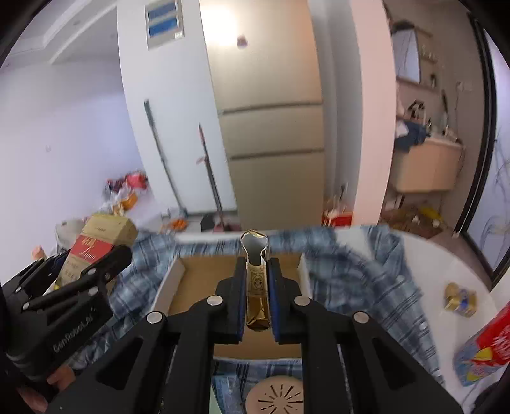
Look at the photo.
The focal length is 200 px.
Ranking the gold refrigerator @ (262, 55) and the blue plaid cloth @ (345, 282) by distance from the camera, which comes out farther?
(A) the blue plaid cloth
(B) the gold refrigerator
(B) the gold refrigerator
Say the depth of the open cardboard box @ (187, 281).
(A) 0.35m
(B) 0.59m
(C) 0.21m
(A) 0.35m
